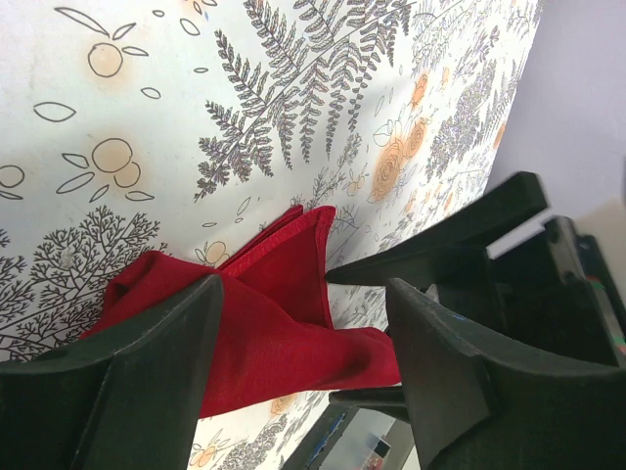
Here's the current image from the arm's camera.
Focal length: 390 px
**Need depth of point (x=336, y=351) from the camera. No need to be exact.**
21 cm

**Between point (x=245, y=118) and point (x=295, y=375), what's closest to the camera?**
point (x=245, y=118)

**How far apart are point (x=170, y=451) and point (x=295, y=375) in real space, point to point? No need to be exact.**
9 cm

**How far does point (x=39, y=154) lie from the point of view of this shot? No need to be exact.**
9 cm

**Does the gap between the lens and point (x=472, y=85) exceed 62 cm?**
nope

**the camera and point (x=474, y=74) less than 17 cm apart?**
nope

